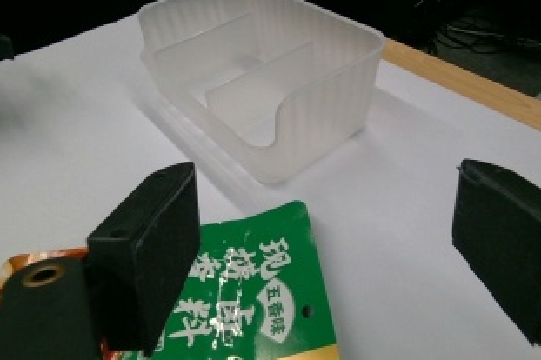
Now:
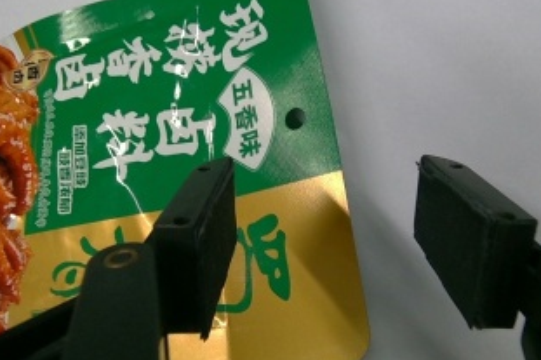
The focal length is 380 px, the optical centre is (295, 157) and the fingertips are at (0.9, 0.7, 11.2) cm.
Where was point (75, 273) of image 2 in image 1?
out of view
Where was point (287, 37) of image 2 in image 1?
[303, 263]
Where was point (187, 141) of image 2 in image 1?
[234, 322]
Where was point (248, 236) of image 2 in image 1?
out of view
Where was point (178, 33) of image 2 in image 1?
[232, 253]
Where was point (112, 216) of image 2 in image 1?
out of view
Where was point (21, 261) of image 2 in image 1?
out of view
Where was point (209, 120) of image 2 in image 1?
[250, 309]
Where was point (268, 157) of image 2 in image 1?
[290, 335]
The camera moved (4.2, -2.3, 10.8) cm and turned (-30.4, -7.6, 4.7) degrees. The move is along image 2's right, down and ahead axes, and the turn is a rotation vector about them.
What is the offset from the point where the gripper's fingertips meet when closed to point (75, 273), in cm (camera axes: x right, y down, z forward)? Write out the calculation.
Same point in image 1: out of view, so can't triangulate
Depth by eye ≈ 14.7 cm
Right of the camera = (x - centre x) * depth / focal length = (75 - 295) * 14.7 / 380 = -8.5 cm
Down from the camera = (y - centre y) * depth / focal length = (273 - 157) * 14.7 / 380 = 4.5 cm
From the fingertips = (right, down, depth) - fingertips = (-8.5, 4.5, 14.7) - (0.9, 0.7, 11.2) = (-9.4, 3.8, 3.5) cm
Between the fingers? no
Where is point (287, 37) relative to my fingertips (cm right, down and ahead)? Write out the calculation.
Same point in image 1: (303, 263)
Lens distortion: small
Corrected for the turn = (303, 263) rotated by (30.4, 7.6, -4.7) degrees = (355, 53)
Shift in x = 355 - 287 = 68 px
Pixels from centre = 355 - 295 = 60 px
Depth = (focal length * move right - pixels from centre * move ahead) / shift = (380 * 4.2 - 60 * 10.8) / 68 = (1596 - 648) / 68 = 948 / 68 = 13.9 cm
Right of the camera = (x - centre x) * depth / focal length = (287 - 295) * 13.9 / 380 = -0.3 cm
Down from the camera = (y - centre y) * depth / focal length = (37 - 157) * 13.9 / 380 = -4.4 cm
From the fingertips = (right, down, depth) - fingertips = (-0.3, -4.4, 13.9) - (0.9, 0.7, 11.2) = (-1.2, -5.1, 2.7) cm
Between the fingers? no
